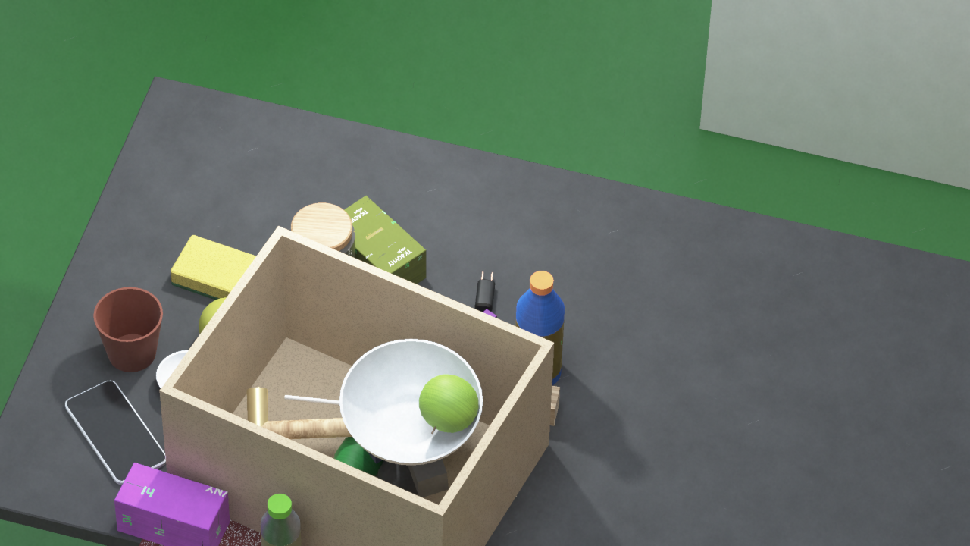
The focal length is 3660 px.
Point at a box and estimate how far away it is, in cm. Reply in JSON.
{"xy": [170, 509], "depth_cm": 463.3}
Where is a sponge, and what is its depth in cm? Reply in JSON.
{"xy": [209, 268], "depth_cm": 492.6}
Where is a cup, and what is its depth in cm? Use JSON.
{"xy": [129, 327], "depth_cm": 487.9}
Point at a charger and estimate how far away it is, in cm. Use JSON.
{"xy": [485, 294], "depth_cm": 492.1}
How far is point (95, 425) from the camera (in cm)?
479.0
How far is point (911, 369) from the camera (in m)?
4.877
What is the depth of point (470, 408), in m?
4.576
